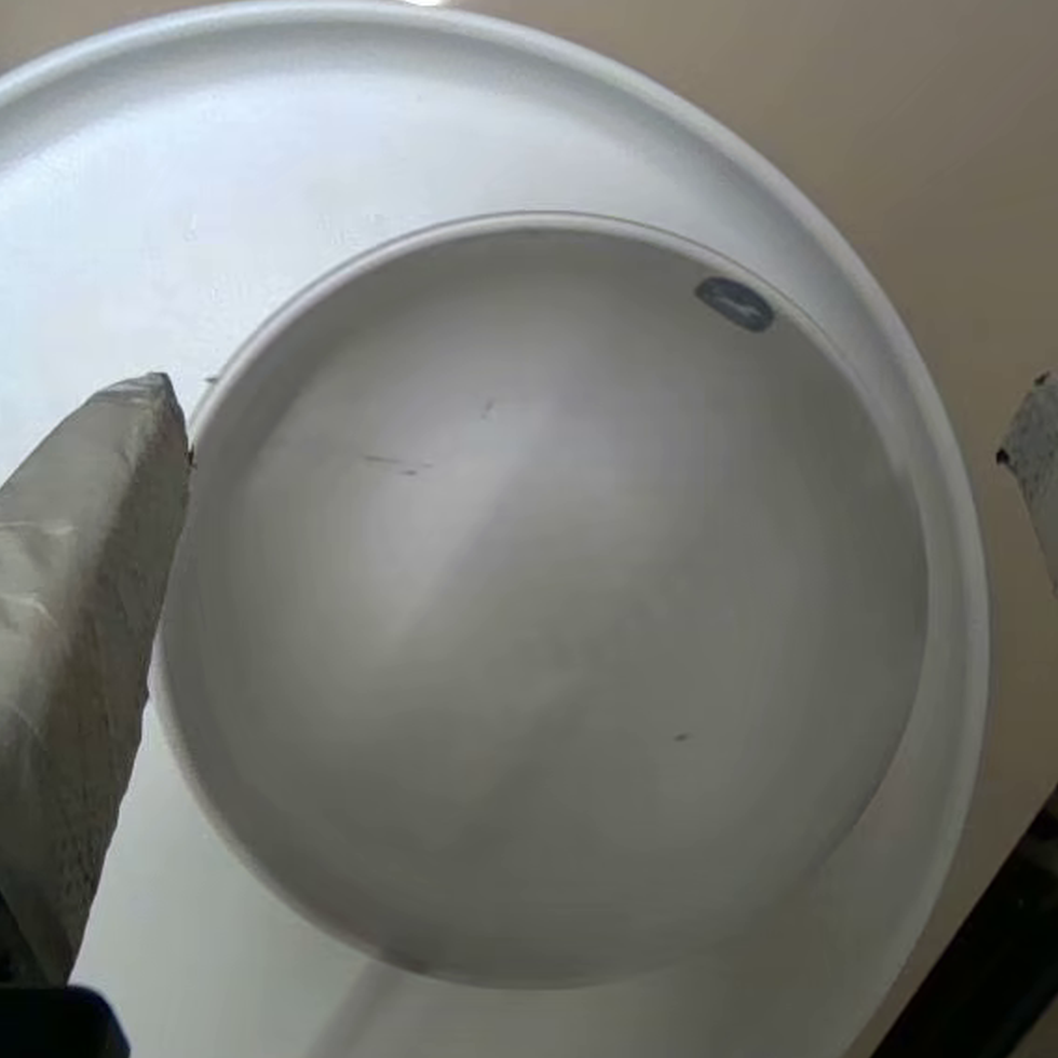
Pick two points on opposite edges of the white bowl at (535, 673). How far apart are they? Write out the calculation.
Physical size ≈ 11.0 cm
Edge pixels: (482, 982), (615, 221)
Size in the image = √((615 - 482)² + (982 - 221)²) = 773 px
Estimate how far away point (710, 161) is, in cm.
22.1
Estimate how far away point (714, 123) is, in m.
0.220
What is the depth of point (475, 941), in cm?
17.6
